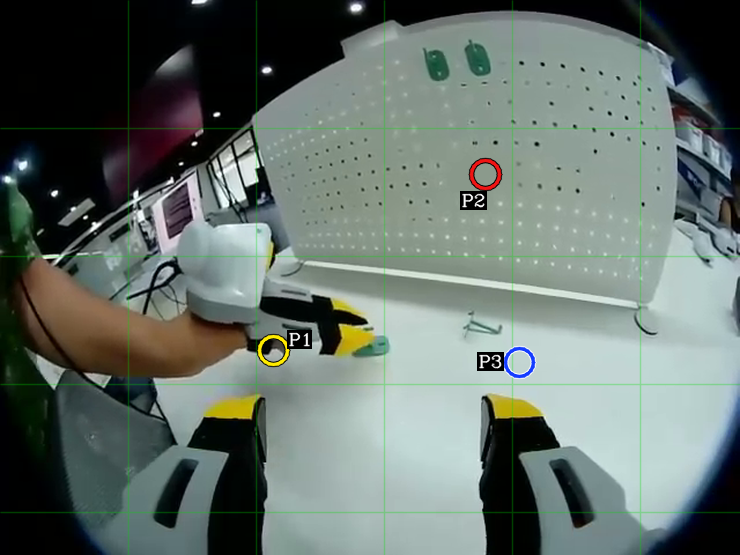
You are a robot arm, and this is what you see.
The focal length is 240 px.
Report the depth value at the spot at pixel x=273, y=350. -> 318 mm.
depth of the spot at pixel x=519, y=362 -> 214 mm.
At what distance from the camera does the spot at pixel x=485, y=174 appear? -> 255 mm.
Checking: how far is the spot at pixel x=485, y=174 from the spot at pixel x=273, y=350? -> 366 mm.
